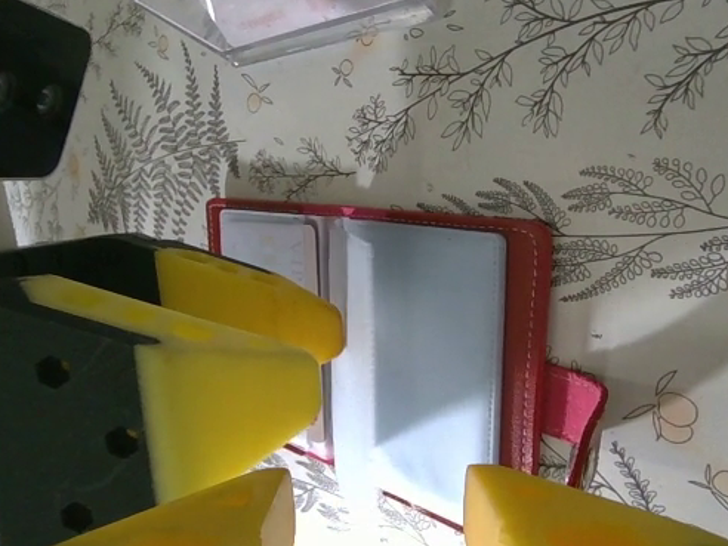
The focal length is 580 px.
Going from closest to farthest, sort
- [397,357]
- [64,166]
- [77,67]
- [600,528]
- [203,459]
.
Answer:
[600,528] < [203,459] < [77,67] < [397,357] < [64,166]

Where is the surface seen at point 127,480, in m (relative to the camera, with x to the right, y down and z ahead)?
(-0.043, 0.038, 0.105)

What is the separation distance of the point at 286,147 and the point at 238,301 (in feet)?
0.251

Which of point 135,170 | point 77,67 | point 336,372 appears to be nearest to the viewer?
point 77,67

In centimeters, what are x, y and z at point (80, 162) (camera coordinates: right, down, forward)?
(-17.1, -6.7, 35.0)

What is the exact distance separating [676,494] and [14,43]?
19.6 centimetres

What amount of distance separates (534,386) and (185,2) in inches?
6.86

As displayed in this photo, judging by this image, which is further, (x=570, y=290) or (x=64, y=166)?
(x=64, y=166)

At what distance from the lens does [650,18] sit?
0.444 feet

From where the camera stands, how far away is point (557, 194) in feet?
0.515

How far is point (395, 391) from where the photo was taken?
0.196 metres

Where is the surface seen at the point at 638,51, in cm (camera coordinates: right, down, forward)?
(6.7, -5.4, 13.8)

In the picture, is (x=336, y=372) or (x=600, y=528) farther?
(x=336, y=372)

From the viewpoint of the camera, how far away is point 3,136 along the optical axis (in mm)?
139

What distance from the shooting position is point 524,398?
0.168 metres

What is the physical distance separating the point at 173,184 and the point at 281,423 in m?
0.195

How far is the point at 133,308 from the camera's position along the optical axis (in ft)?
0.400

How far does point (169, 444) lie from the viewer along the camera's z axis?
10.5 cm

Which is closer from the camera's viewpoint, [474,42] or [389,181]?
[474,42]

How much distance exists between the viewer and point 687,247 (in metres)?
0.137

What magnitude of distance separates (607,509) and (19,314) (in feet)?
0.325

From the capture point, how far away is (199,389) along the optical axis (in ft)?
0.353

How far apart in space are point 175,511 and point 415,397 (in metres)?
0.122
